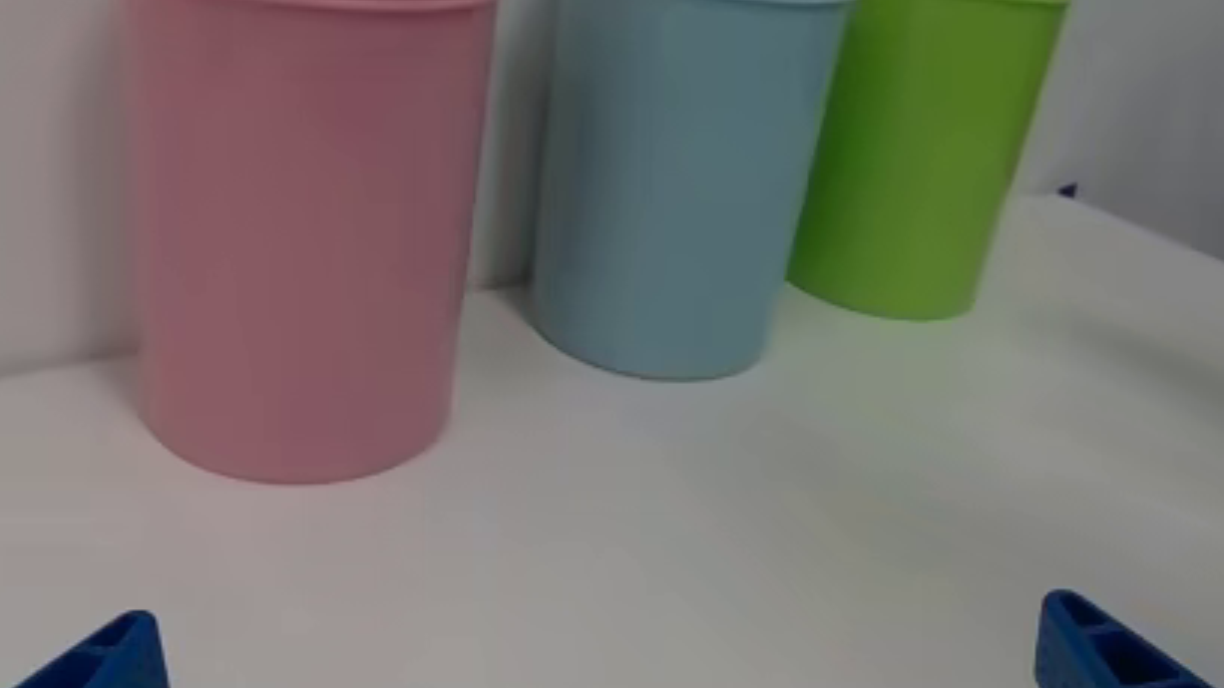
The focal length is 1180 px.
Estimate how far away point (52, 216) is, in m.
0.55
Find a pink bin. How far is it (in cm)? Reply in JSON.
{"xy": [303, 157], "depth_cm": 44.4}
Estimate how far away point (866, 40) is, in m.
0.69
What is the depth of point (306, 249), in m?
0.46
